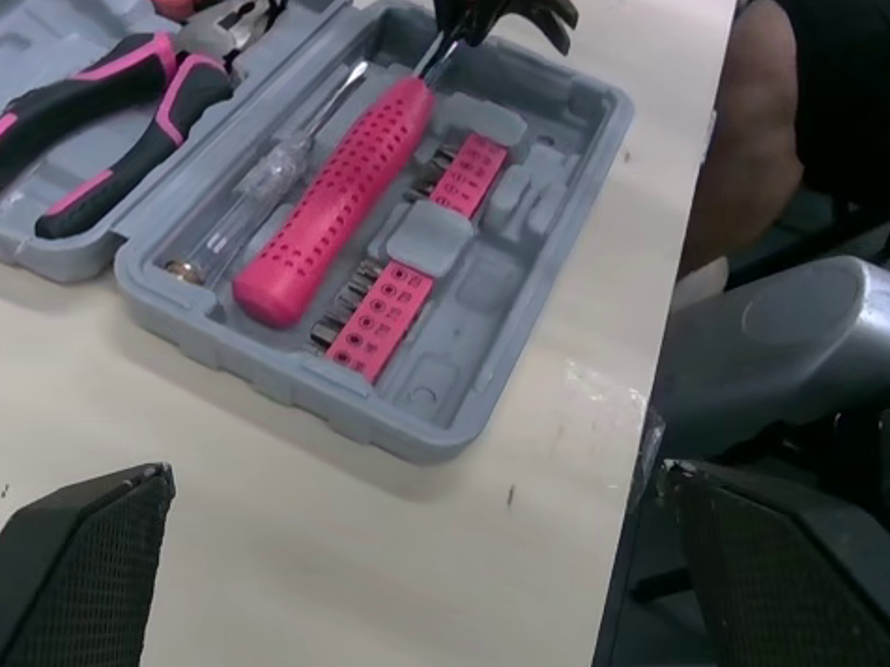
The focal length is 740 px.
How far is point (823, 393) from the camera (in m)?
0.361
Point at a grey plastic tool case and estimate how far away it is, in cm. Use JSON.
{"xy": [14, 32], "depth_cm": 27.6}
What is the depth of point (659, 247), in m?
0.283
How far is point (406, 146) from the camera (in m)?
0.258
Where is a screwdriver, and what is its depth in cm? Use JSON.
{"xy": [275, 288], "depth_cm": 21.7}
